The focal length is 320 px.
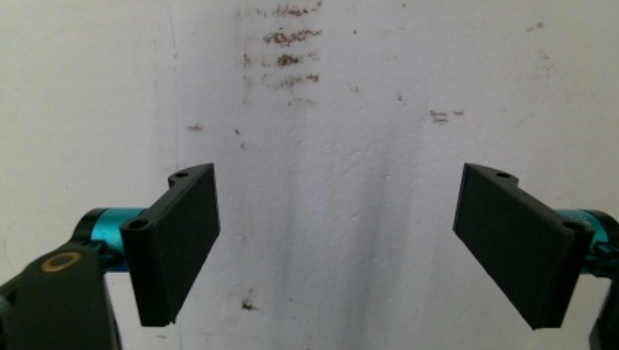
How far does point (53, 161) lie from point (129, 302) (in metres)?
0.09

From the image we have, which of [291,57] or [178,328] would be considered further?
[178,328]

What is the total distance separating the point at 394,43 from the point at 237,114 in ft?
0.29

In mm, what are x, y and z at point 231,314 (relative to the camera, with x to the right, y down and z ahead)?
(-44, 81, 181)

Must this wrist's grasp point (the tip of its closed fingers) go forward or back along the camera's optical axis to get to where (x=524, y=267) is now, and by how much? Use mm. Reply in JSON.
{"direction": "back", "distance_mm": 37}

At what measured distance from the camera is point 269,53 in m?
0.16

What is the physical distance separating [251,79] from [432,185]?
10.8cm

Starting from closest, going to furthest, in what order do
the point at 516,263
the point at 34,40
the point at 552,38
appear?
the point at 516,263 < the point at 552,38 < the point at 34,40

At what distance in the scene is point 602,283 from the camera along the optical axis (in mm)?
156

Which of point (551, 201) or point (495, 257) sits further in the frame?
point (551, 201)

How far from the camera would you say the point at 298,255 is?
0.17 meters

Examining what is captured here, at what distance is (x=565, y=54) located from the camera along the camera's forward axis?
14.8cm

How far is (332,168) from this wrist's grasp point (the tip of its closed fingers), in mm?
54

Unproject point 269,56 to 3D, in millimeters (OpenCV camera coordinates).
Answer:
(-20, -61, 162)

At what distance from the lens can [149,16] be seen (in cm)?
16.6

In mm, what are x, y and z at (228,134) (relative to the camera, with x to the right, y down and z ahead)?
(-42, -21, 169)

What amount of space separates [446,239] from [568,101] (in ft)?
0.29

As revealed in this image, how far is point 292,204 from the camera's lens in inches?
6.68

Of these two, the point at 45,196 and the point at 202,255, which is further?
the point at 45,196

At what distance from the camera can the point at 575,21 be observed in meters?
0.15

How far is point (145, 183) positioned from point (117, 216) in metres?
0.11

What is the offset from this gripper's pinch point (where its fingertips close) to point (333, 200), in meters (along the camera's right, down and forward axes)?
(0.003, 0.007, 0.055)

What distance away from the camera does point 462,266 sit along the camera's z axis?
164mm

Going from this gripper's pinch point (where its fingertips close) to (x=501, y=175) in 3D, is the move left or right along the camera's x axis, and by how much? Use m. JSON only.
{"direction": "right", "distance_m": 0.047}

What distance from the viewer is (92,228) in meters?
0.08

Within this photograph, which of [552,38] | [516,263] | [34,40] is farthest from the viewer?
[34,40]

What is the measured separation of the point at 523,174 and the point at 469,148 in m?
0.03
